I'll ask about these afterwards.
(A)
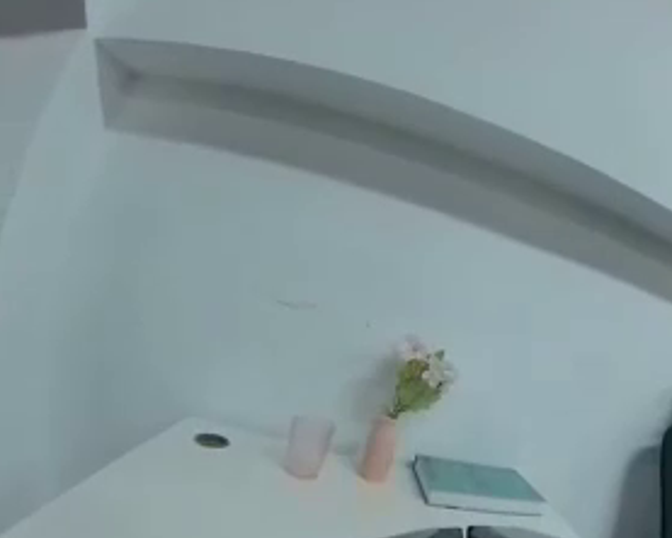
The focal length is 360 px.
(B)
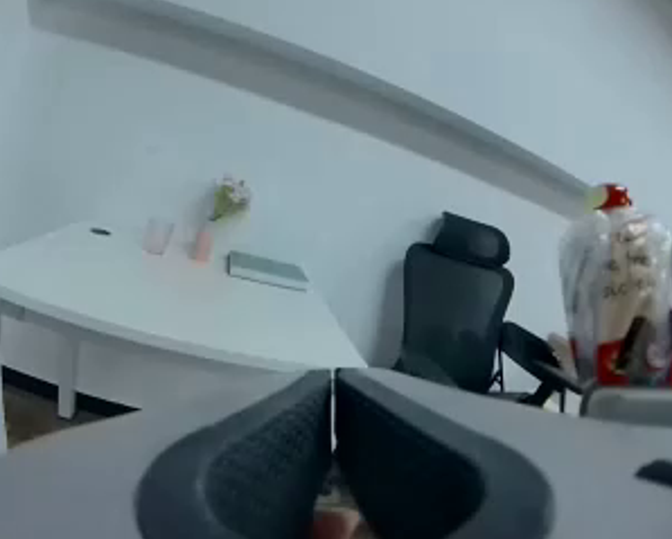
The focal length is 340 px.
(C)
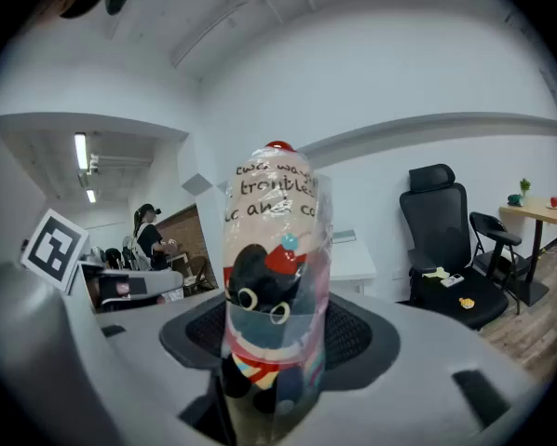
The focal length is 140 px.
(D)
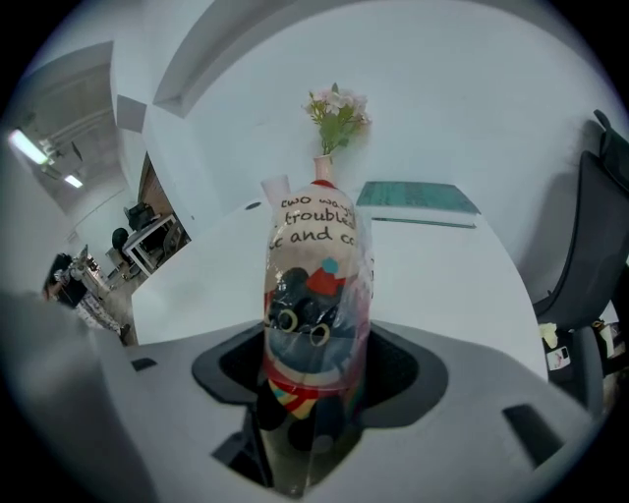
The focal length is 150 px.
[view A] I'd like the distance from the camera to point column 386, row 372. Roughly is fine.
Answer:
30 inches
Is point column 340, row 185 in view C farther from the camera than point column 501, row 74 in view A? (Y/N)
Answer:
Y
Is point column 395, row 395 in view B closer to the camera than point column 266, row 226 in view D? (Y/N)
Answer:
Y
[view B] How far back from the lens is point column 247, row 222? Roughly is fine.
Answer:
44 inches
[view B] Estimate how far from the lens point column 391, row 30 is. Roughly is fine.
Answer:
36 inches
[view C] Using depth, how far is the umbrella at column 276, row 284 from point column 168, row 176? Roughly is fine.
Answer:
113 inches
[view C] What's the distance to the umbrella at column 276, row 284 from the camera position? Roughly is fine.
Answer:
3 inches
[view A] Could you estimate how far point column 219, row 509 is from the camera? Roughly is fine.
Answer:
18 inches
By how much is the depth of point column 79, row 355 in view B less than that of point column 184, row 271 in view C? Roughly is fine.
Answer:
44 inches
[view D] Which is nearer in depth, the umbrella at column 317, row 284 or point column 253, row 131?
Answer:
the umbrella at column 317, row 284
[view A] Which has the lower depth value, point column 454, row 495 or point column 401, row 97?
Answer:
point column 454, row 495
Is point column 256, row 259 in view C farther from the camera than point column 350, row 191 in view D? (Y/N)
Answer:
N
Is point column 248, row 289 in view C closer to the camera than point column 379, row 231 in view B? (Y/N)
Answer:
Y
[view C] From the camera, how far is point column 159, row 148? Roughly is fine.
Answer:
83 inches
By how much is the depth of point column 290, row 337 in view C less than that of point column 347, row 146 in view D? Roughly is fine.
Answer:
12 inches
